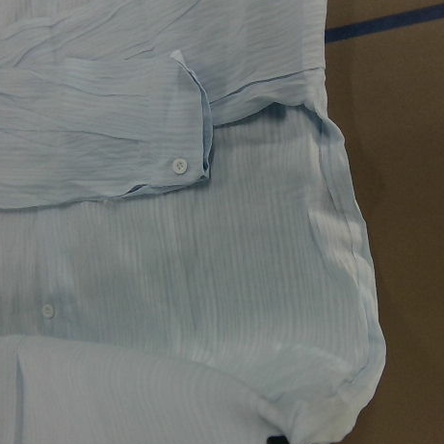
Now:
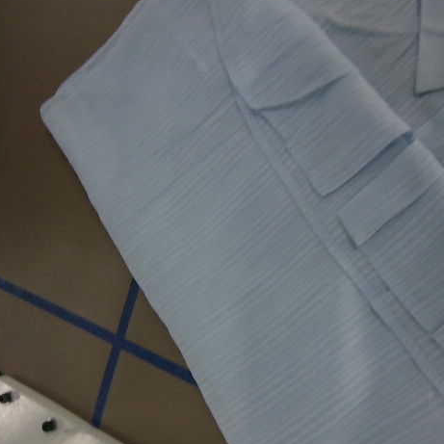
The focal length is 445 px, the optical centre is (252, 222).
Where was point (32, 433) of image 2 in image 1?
out of view
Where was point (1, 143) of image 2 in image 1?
out of view
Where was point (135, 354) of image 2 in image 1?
out of view
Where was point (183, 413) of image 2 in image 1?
out of view
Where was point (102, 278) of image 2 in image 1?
out of view
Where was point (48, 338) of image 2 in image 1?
out of view
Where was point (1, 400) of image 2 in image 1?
out of view
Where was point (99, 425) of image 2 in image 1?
out of view
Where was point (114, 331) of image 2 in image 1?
out of view
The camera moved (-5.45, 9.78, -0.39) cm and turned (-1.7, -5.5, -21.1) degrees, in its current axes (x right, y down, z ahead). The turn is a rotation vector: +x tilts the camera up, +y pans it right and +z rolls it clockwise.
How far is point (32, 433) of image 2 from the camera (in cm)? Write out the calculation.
Match in image 1: out of view, so can't triangulate
Depth ≈ 40.6 cm
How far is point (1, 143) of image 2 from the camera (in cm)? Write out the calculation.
Match in image 1: out of view, so can't triangulate
Depth ≈ 48.6 cm
